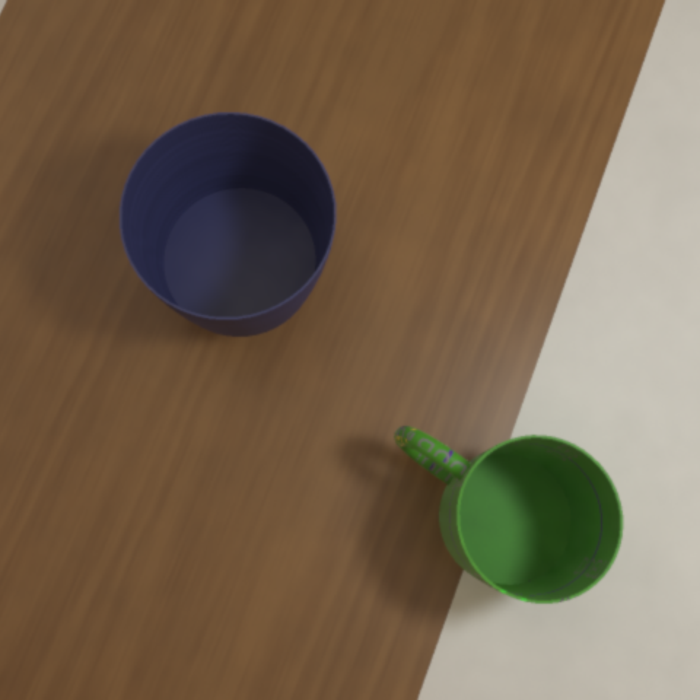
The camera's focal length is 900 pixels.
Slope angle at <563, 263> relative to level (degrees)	1 deg
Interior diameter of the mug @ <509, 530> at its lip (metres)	0.074 meters
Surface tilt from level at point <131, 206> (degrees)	86 deg
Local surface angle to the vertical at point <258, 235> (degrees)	90 deg
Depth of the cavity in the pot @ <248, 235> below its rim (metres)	0.080 meters
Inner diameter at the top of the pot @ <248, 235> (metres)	0.103 meters
